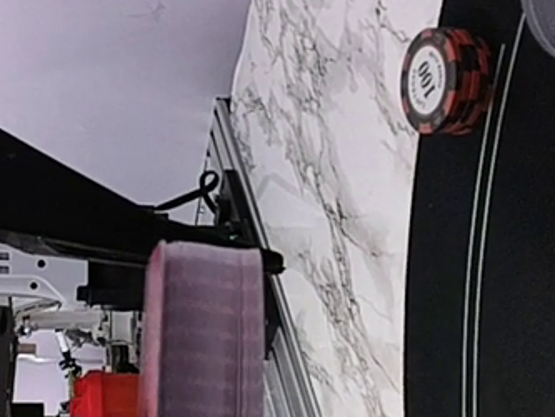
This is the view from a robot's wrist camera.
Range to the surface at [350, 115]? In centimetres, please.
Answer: Around 31.7 cm.
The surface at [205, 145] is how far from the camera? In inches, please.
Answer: Maybe 28.4 in.
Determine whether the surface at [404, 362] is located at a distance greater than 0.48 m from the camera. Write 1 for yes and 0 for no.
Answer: 0
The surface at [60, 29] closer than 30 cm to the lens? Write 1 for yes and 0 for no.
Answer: 0
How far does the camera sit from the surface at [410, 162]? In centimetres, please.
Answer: Approximately 25.6 cm.
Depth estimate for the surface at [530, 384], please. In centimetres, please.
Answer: Somewhere near 17.2 cm.
